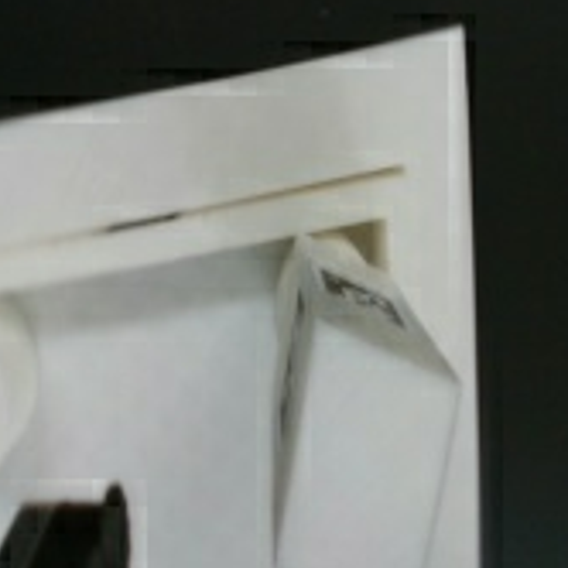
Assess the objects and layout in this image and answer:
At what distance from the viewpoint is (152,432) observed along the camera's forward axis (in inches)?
7.81

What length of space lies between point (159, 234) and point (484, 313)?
119 mm

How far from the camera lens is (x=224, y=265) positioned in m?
0.19

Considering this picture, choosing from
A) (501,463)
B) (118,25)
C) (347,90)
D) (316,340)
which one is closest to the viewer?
(316,340)

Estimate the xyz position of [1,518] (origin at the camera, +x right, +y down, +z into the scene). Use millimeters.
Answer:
(-99, 46, 200)

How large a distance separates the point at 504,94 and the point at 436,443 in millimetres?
110

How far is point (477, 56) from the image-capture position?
0.619 ft

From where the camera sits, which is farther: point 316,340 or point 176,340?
point 176,340

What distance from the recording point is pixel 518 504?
21.0 centimetres

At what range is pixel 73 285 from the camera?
190 mm

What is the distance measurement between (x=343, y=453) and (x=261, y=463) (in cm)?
9.6

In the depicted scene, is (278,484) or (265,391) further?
(265,391)

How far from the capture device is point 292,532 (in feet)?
0.36

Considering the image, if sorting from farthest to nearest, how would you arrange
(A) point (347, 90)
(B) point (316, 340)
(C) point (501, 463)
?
(C) point (501, 463) → (A) point (347, 90) → (B) point (316, 340)

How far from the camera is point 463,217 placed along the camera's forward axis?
16.7 centimetres

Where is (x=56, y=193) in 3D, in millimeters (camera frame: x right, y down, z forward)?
(-66, -15, 162)

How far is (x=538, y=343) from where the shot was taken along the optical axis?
203 mm

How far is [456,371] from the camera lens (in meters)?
0.17

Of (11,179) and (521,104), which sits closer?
(11,179)

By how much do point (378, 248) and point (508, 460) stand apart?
8.3 cm

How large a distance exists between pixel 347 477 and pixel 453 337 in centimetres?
7.5

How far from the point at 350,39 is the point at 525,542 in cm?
13.1

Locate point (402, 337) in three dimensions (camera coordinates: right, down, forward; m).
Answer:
(0.026, 0.007, 0.120)
